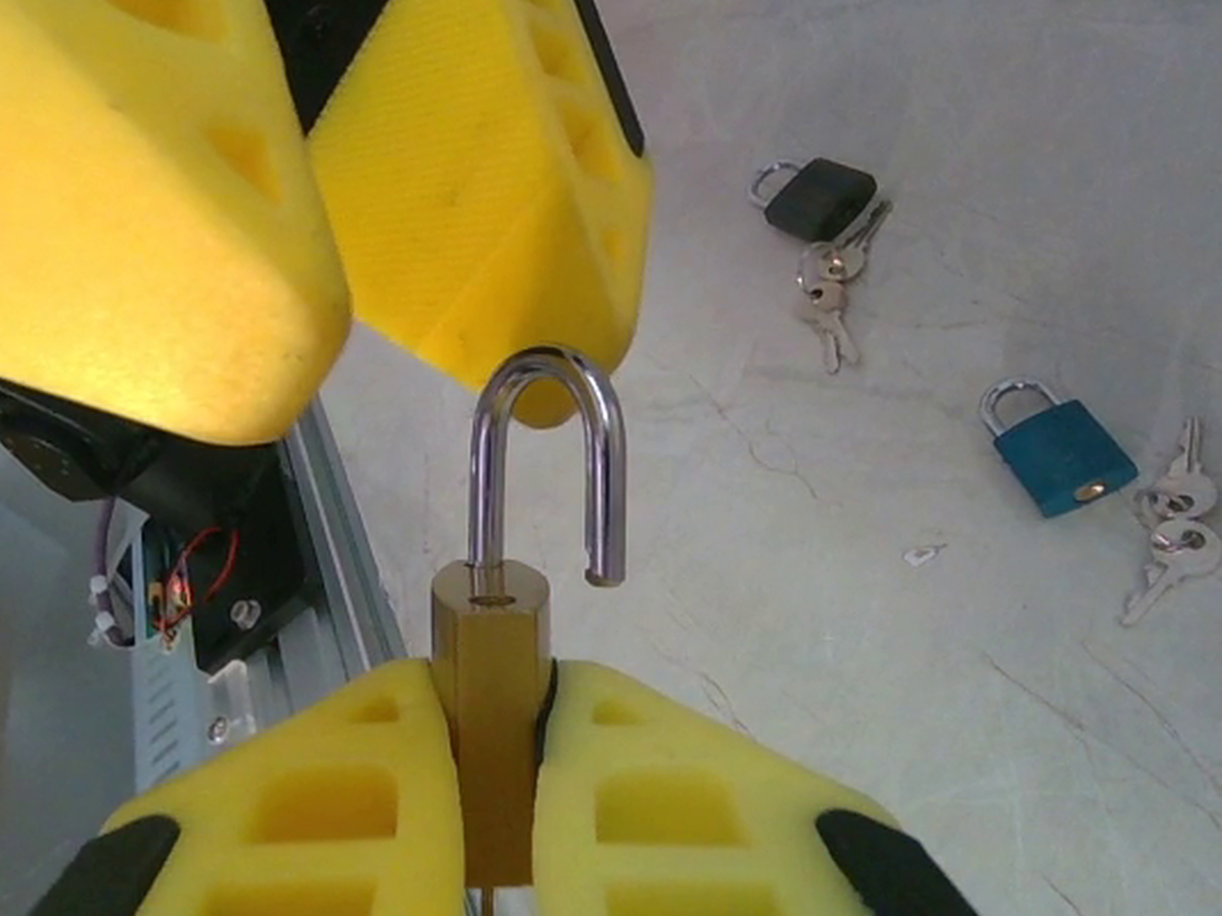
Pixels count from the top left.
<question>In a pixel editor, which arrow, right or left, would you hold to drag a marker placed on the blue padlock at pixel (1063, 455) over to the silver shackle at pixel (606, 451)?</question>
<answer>Left</answer>
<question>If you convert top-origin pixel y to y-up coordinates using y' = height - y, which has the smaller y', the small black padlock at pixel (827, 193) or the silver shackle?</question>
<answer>The silver shackle</answer>
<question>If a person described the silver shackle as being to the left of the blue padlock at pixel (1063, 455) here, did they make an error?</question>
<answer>No</answer>
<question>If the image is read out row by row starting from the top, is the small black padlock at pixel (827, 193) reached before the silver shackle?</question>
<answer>Yes</answer>
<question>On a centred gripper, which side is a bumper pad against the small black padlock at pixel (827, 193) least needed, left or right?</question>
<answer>Left</answer>
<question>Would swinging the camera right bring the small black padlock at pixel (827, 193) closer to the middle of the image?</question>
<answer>Yes</answer>
